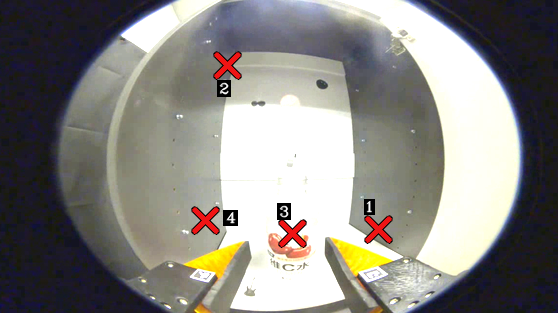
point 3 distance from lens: 141 mm.
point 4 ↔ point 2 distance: 410 mm.
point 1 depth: 253 mm.
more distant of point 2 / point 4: Point 2.
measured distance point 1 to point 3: 250 mm.
